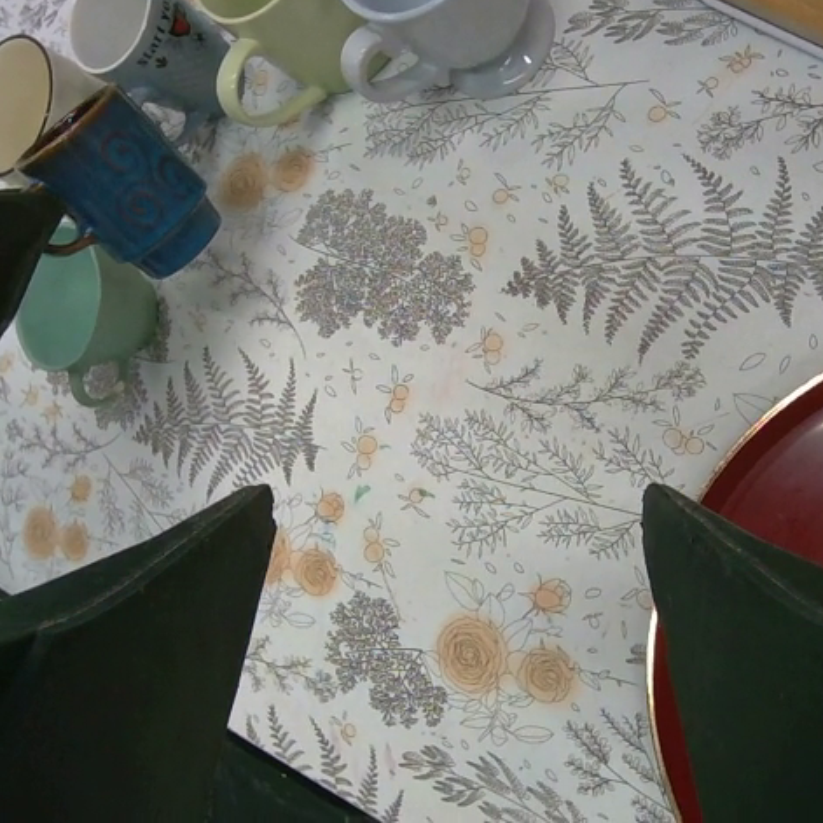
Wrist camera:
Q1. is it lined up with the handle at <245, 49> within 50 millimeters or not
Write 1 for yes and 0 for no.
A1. 0

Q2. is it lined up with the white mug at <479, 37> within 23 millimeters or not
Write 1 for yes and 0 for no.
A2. 1

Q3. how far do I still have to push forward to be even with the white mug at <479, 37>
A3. 26.0 centimeters

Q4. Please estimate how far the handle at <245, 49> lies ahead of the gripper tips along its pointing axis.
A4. 28.8 centimeters

